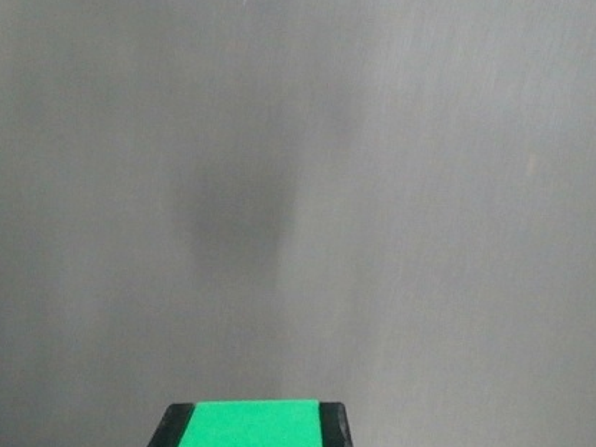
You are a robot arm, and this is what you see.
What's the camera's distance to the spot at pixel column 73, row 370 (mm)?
Approximately 245 mm.
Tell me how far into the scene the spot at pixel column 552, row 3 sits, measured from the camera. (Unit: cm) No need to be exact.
Approximately 23 cm.
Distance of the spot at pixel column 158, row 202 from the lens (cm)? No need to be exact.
Approximately 24 cm.
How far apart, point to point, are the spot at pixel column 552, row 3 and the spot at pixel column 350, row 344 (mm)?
Approximately 162 mm.
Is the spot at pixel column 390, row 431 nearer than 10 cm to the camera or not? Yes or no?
No.
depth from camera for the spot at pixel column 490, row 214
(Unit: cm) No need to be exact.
Approximately 23 cm.
